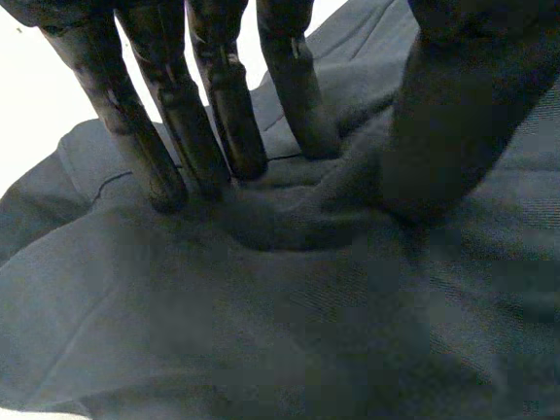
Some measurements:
Input: Could you estimate how far point (6, 17) is from the camera? Answer in m.
Output: Around 0.448 m
Input: What's the 3D distance point (6, 17) to point (6, 66)? Answer in m.
Output: Around 0.057 m
Input: Would point (9, 23) be more than 1 m from the camera in this shot? Return a boolean.
Output: False
Input: What's the 3D distance point (9, 23) to point (21, 88)? Answer in m.
Output: Around 0.075 m
Input: What's the range from the camera to point (6, 66)? Answer in m.
Output: Around 0.448 m
Input: How far back from the lens is point (20, 155)? Answer in m.
Output: Around 0.463 m
Input: Depth estimate for point (21, 88), please. Answer in m.
Output: Around 0.460 m
